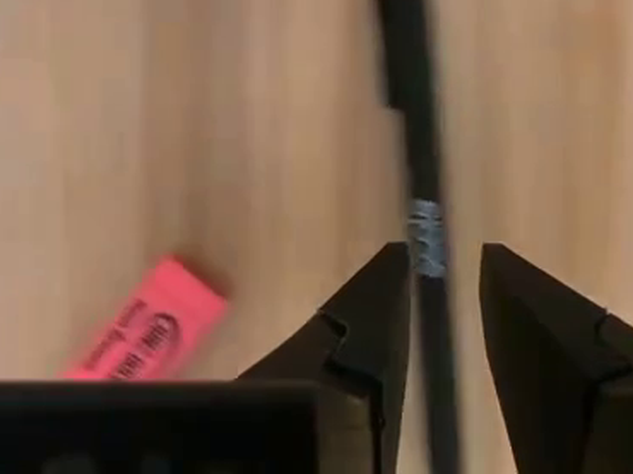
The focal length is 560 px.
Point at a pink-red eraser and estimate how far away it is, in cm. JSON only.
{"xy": [147, 343], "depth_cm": 13.4}
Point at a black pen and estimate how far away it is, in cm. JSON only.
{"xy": [416, 158], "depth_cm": 13.3}
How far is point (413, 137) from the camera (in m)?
0.13
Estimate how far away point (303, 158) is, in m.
0.14
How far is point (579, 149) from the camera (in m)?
0.14
